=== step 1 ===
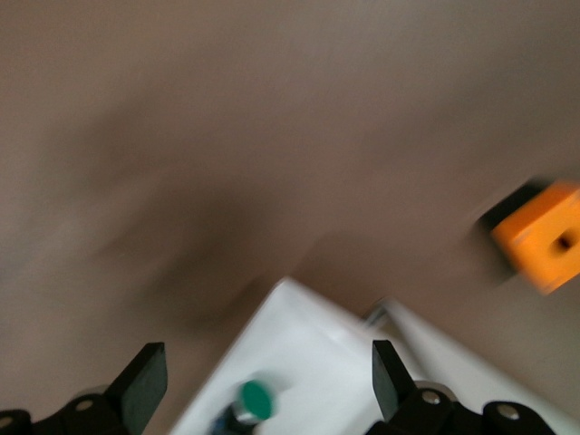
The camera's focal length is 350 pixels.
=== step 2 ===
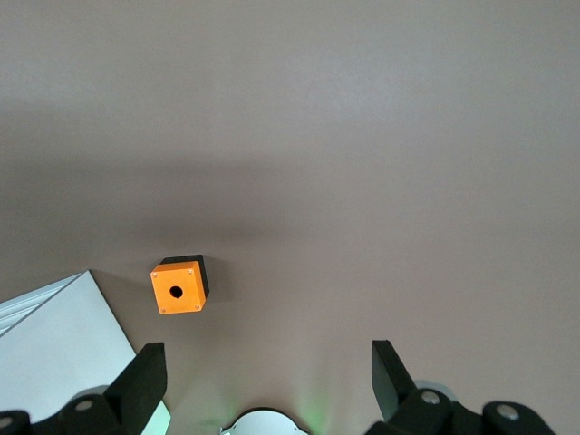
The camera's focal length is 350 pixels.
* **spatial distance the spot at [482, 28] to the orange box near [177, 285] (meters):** 0.61
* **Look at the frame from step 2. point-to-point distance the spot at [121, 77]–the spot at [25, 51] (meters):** 0.15
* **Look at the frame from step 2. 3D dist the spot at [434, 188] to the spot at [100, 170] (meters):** 0.56
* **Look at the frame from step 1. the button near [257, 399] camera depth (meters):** 0.28
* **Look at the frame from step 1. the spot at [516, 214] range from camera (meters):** 0.37
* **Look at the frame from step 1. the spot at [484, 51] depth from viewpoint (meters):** 0.34
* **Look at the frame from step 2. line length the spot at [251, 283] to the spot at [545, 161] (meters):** 0.54
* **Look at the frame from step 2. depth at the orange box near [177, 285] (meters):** 0.57
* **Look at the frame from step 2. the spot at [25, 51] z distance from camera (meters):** 0.54
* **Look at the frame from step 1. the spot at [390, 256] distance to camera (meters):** 0.40
